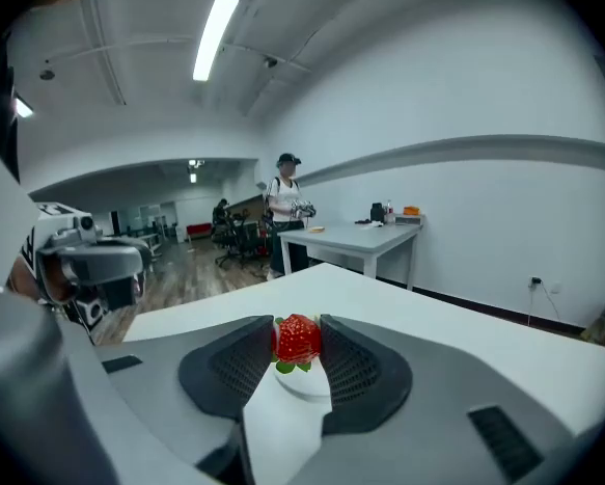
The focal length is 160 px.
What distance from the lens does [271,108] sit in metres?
2.526

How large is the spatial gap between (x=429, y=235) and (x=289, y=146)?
95.36 inches

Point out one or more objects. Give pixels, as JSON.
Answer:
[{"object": "single strawberry", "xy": [298, 337]}]

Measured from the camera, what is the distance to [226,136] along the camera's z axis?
2473mm

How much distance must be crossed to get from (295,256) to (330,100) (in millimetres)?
2022

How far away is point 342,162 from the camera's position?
173.5cm

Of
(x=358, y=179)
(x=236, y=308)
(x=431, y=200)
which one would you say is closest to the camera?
(x=236, y=308)

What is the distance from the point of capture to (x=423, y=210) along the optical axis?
127.3cm

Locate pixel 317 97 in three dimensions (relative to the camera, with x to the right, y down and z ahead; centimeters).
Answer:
(22.1, -201.8, 169.3)

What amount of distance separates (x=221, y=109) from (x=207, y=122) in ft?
1.365

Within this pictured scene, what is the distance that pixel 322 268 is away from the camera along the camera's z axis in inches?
21.40

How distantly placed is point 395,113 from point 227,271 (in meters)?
3.227

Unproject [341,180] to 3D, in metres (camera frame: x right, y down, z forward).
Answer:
(0.523, -0.817, 1.947)

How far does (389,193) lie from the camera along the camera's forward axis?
1.508 meters

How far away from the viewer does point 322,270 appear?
1.735ft

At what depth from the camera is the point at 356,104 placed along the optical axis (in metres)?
1.349

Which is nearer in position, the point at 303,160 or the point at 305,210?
the point at 305,210

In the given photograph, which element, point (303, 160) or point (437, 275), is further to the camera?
point (303, 160)
